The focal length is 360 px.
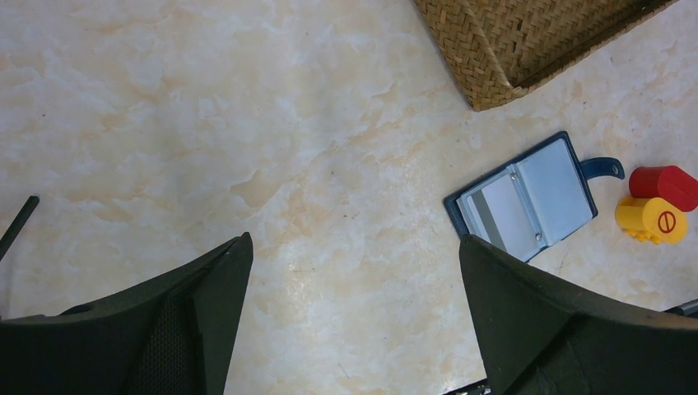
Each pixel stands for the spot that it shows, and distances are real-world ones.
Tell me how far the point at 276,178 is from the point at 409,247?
0.461 feet

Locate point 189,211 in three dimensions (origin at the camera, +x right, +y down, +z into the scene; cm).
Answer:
(-13.8, 1.1, 29.7)

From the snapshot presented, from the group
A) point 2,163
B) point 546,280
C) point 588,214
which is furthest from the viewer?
point 588,214

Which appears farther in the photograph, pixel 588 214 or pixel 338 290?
pixel 588 214

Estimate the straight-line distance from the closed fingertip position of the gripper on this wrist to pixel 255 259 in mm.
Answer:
187

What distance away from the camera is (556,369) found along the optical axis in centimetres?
7.8

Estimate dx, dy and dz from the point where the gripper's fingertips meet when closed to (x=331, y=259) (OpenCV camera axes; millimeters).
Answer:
(-22, 37, 177)

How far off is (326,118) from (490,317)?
243 millimetres

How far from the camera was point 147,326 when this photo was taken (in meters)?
0.075

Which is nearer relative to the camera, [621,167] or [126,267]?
[126,267]

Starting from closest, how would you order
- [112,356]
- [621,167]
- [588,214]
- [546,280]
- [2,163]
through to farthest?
[112,356]
[546,280]
[2,163]
[621,167]
[588,214]

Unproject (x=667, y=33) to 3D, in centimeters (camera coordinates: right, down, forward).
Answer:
(35.9, -18.8, 40.4)

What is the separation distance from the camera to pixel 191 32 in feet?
0.956

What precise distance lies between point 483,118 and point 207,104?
0.259m

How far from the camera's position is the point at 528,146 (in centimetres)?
36.8

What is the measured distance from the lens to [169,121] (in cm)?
29.0

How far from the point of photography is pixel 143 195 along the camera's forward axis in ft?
0.945

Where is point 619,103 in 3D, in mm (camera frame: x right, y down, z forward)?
(296, -106, 393)

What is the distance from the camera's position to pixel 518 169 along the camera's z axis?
35.7 centimetres

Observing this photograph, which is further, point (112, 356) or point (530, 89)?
point (530, 89)

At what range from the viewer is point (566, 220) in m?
0.373

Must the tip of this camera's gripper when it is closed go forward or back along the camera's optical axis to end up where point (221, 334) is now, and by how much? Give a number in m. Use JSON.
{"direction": "back", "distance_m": 0.035}

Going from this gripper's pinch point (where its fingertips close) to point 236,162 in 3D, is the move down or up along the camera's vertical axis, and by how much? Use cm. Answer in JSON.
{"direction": "up", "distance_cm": 4.9}

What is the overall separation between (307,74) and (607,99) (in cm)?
33.0

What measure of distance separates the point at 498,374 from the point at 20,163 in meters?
0.348

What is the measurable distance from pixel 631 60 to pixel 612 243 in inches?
8.16

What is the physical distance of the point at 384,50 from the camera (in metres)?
0.329
